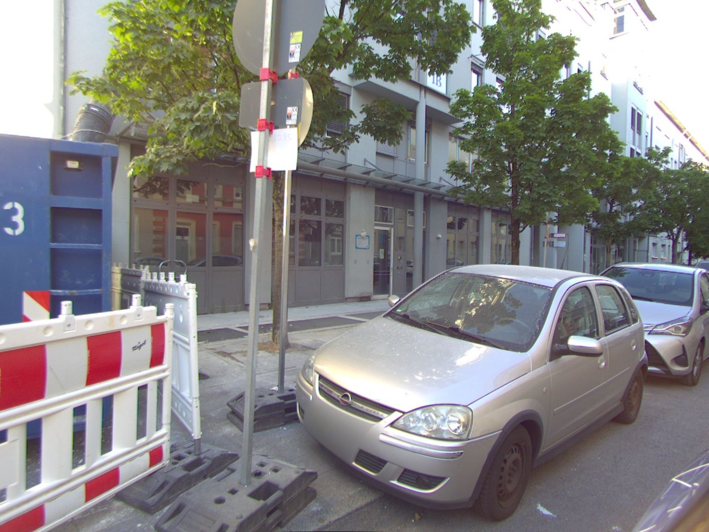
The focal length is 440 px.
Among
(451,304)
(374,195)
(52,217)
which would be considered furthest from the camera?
(374,195)

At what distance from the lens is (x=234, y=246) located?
10443 millimetres

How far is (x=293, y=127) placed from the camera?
7.54ft

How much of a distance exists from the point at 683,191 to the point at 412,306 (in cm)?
2692

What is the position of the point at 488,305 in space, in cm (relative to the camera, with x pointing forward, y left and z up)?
(360, -107, -31)

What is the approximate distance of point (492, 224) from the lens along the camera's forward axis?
75.6 feet

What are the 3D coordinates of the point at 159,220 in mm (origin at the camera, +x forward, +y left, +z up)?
(23385, 10583, 2381)

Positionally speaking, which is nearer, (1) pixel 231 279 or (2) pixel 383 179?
(1) pixel 231 279

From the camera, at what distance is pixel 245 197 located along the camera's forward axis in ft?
34.7

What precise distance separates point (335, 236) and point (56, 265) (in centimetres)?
1064

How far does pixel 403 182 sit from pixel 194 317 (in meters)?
6.90

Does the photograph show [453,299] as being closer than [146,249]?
Yes

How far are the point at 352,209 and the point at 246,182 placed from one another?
11.6 ft

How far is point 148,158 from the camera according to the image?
202 inches

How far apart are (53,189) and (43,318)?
0.83 metres

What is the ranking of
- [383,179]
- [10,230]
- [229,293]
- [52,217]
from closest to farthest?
[10,230]
[52,217]
[229,293]
[383,179]

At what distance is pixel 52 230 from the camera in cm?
288

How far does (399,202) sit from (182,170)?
7.43 metres

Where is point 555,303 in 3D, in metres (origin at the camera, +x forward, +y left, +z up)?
(3.36, -1.49, -0.27)

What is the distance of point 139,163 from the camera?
5.27 metres

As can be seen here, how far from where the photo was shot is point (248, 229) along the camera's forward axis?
1056 centimetres

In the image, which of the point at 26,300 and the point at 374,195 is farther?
the point at 374,195

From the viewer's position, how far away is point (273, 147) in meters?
2.35
